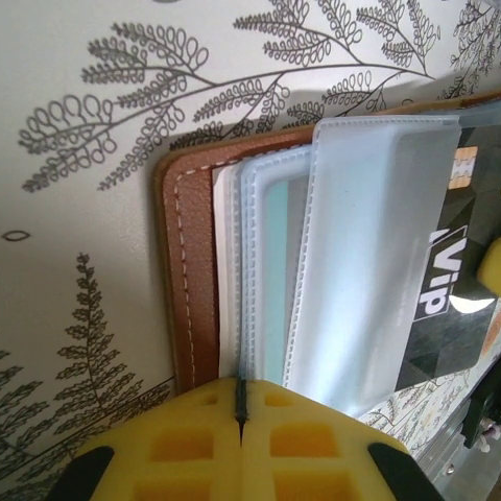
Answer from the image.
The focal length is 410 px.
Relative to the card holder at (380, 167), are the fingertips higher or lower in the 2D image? lower
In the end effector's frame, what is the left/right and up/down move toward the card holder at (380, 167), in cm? 3.2 cm to the right, 4.8 cm up
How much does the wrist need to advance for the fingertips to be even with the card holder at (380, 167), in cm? ~2.4 cm
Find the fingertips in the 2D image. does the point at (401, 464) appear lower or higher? lower
